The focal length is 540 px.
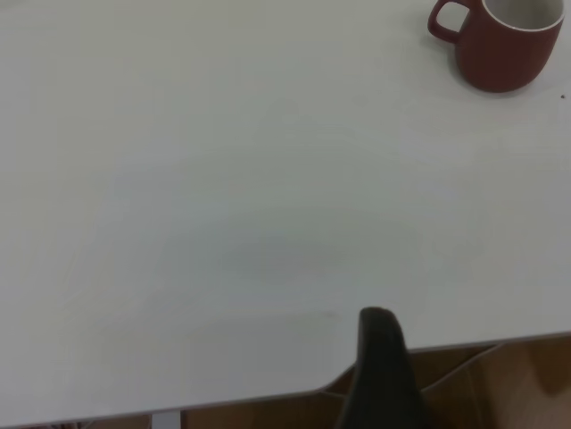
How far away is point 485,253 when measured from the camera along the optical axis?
50.4 cm

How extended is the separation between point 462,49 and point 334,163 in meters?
0.186

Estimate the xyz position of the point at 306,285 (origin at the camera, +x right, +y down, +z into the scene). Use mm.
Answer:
(13, 58, 489)

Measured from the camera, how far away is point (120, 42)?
613mm

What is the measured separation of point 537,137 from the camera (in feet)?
1.843

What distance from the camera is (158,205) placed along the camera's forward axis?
1.717 ft

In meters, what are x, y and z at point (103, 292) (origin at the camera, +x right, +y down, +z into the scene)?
(-0.166, 0.063, 0.485)

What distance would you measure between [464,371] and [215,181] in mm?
1031

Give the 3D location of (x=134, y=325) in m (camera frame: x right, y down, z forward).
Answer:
(-0.135, 0.090, 0.472)

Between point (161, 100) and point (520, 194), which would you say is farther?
point (161, 100)

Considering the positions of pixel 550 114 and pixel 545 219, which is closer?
pixel 545 219

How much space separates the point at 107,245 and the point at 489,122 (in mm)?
399

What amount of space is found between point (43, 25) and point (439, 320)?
0.532m

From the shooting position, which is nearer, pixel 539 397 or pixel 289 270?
pixel 289 270

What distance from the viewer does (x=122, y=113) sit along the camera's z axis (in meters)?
0.570

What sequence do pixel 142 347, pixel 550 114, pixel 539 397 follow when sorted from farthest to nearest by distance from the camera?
1. pixel 539 397
2. pixel 550 114
3. pixel 142 347

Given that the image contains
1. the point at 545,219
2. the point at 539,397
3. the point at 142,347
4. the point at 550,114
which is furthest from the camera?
the point at 539,397

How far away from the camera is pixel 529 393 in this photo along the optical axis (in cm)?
132.3

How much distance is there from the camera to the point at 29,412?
0.441 m

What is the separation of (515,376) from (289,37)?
1.078 m

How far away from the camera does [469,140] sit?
559mm

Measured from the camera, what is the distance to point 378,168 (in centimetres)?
54.4

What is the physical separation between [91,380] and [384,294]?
25.8 cm
